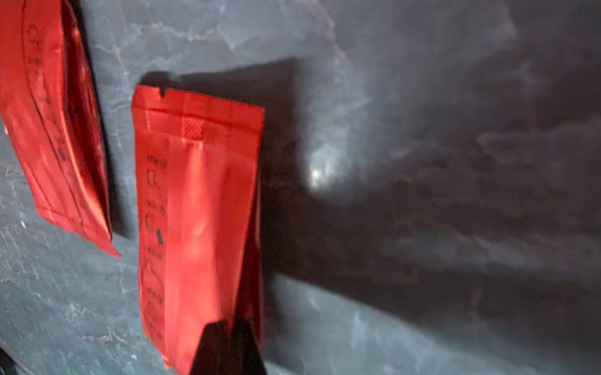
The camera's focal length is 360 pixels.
### What is the distance between the camera and point [193, 165]? Measure in centimeters.
9.0 centimetres

### At what distance from the camera does point [139, 21] appear? Measure in centimeters.
9.1 centimetres

### Which one is more in the foreground, point [280, 290] or point [350, 64]?
point [350, 64]

